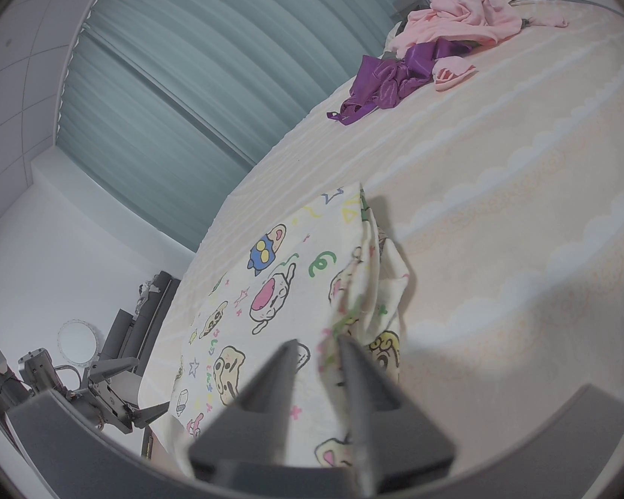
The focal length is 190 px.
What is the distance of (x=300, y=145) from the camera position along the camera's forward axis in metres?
0.56

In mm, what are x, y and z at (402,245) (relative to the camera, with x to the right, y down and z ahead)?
(64, -3, 129)

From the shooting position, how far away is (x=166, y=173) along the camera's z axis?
1.50 metres

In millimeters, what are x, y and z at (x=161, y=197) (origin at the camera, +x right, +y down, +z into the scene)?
(-1586, -526, 1686)

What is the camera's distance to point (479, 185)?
103mm

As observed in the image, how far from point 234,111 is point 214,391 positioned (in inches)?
64.07

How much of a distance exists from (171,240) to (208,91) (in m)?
1.79

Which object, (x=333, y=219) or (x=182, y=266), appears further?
(x=182, y=266)

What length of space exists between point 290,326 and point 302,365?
0.077ft

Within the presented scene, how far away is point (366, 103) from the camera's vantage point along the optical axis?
1.019 feet

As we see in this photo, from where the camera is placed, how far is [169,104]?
1069 millimetres

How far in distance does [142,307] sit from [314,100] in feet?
8.18

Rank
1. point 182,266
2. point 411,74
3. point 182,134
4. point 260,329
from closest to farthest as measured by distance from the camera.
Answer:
point 260,329
point 411,74
point 182,134
point 182,266

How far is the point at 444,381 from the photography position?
69 millimetres

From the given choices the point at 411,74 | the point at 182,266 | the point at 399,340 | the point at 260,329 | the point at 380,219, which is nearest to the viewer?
the point at 399,340

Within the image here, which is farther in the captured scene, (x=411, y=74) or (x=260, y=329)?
(x=411, y=74)

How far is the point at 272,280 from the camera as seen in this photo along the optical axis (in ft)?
0.47

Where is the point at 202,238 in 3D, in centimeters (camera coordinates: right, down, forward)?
(-128.7, -11.8, 209.6)

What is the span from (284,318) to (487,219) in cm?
13.8

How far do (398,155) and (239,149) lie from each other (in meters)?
1.56

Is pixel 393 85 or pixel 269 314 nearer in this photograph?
pixel 269 314

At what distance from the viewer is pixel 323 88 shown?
107.9cm

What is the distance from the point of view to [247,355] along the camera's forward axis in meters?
0.12
